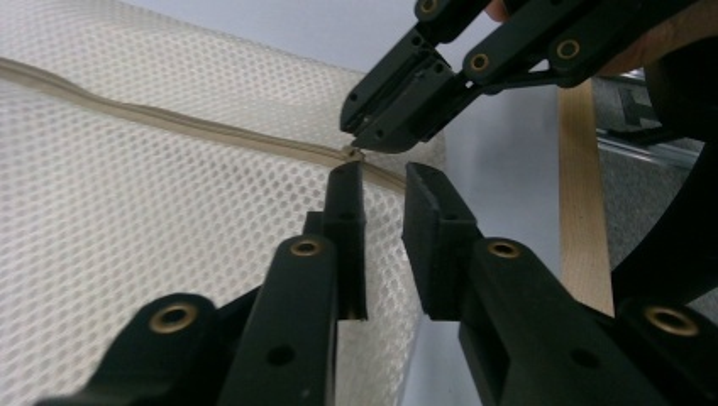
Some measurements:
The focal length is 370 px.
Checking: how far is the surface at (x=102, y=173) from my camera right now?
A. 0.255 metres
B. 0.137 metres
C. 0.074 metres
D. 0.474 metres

B.

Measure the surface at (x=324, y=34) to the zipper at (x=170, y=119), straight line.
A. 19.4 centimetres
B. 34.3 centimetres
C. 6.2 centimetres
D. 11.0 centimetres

D.

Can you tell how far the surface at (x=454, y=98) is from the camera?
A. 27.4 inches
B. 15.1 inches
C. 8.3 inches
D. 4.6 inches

D.

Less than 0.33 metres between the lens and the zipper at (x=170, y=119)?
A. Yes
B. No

A.

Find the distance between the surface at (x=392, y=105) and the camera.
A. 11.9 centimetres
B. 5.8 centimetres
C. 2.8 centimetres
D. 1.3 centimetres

A.

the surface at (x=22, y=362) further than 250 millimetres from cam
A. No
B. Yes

A.

